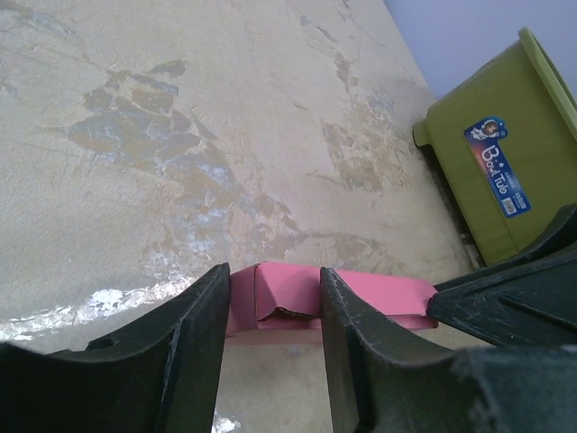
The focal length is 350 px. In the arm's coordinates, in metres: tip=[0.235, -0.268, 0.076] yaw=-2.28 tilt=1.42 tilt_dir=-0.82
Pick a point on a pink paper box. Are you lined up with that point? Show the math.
Pink paper box: at (275, 297)
Where the gripper would land, going straight down: (274, 277)
Gap right in the picture: about -0.005 m
Gap up in the picture: about -0.012 m
Picture right, in the arm's axes = (cos(yaw), sin(yaw)) = (cos(-2.28), sin(-2.28)) = (-0.651, -0.759)
Picture up, in the arm's axes = (-sin(yaw), cos(yaw)) = (0.759, -0.651)
Move = gap right * picture right + gap up * picture up = -0.005 * (-0.651, -0.759) + (-0.012) * (0.759, -0.651) = (-0.006, 0.012) m
New position = tip + move = (0.235, -0.268) + (-0.006, 0.012) = (0.229, -0.256) m
Distance to move = sqrt((-0.006)^2 + 0.012^2) = 0.013 m
Lined up (within 0.02 m)? 0.013 < 0.02, so yes
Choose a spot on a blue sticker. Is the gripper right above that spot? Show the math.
Blue sticker: at (483, 135)
Where the gripper would land, going straight down: (274, 277)
Gap right in the picture: about 0.293 m
Gap up in the picture: about 0.248 m
Picture right, in the arm's axes = (cos(yaw), sin(yaw)) = (cos(-2.28), sin(-2.28)) = (-0.651, -0.759)
Picture up, in the arm's axes = (-sin(yaw), cos(yaw)) = (0.759, -0.651)
Move = gap right * picture right + gap up * picture up = 0.293 * (-0.651, -0.759) + 0.248 * (0.759, -0.651) = (-0.003, -0.384) m
New position = tip + move = (0.235, -0.268) + (-0.003, -0.384) = (0.232, -0.652) m
Distance to move = sqrt((-0.003)^2 + (-0.384)^2) = 0.384 m
Lined up (within 0.02 m)? 0.384 >= 0.02, so no
